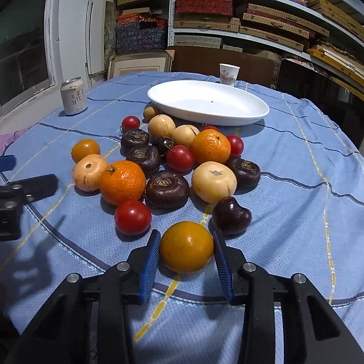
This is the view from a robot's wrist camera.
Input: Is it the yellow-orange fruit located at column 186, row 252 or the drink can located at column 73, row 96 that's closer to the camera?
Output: The yellow-orange fruit is closer.
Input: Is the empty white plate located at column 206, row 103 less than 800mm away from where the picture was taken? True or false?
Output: true
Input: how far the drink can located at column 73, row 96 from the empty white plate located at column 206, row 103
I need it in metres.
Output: The distance is about 0.315m.
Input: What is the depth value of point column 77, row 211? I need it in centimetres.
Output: Around 15.2cm.
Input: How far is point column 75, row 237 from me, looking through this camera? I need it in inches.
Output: Point column 75, row 237 sits about 5.1in away.
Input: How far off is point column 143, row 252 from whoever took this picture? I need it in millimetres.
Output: I'd estimate 88mm.
